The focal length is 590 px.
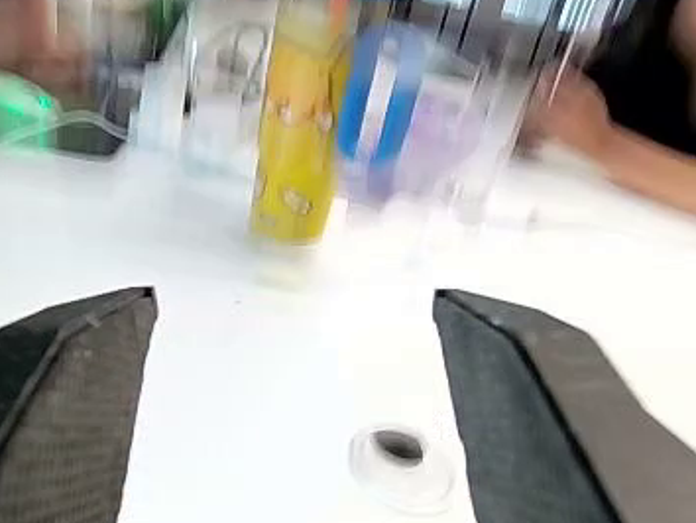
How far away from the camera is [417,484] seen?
1.063 ft

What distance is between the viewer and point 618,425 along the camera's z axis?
0.06 m

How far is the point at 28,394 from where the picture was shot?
0.06 meters

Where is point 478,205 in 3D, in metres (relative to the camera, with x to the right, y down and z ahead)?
(0.150, -0.065, 0.710)

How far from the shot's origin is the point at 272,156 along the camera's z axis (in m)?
0.49

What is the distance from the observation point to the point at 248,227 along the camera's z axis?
54.2 centimetres

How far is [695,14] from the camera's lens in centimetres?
95.2

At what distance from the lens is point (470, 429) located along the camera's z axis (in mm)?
87

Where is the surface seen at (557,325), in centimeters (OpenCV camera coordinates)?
(2.6, 0.8, 7.8)

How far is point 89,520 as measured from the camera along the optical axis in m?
0.07

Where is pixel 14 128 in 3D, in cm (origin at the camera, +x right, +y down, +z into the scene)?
(-34.5, -13.8, 58.6)

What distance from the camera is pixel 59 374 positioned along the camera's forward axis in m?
0.06
